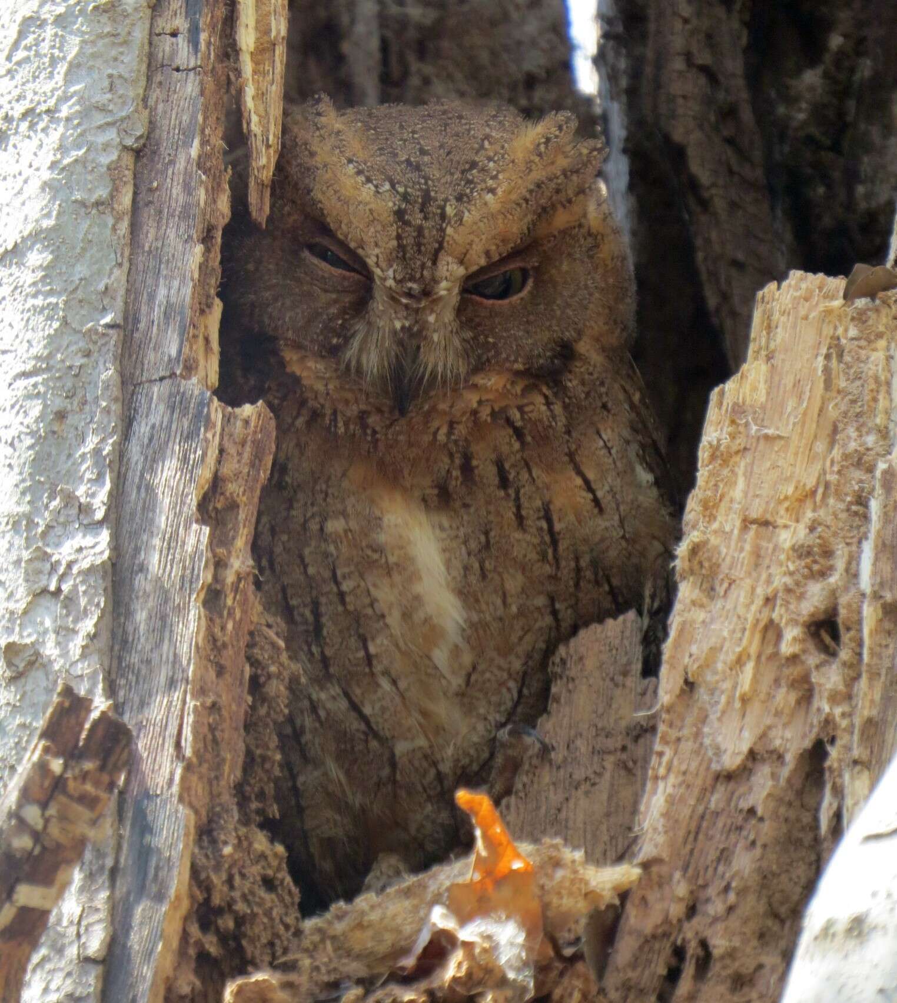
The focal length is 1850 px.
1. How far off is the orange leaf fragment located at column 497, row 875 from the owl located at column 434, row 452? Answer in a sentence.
Going straight from the owl located at column 434, row 452 to the orange leaf fragment located at column 497, row 875 covers 16.8cm.
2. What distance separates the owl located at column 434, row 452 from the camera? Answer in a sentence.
The scene depth at the owl located at column 434, row 452 is 50.3cm.
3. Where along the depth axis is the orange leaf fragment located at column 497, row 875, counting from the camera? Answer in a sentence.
From where the picture was taken, the orange leaf fragment located at column 497, row 875 is about 35.9cm away.
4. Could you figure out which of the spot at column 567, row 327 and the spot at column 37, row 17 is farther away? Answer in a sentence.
Comparing the spot at column 37, row 17 and the spot at column 567, row 327, the more distant object is the spot at column 567, row 327.
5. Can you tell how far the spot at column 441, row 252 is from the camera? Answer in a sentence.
From the viewpoint of this photo, the spot at column 441, row 252 is 47.6cm away.
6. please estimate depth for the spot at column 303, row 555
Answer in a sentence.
The spot at column 303, row 555 lies at roughly 49.9cm from the camera.
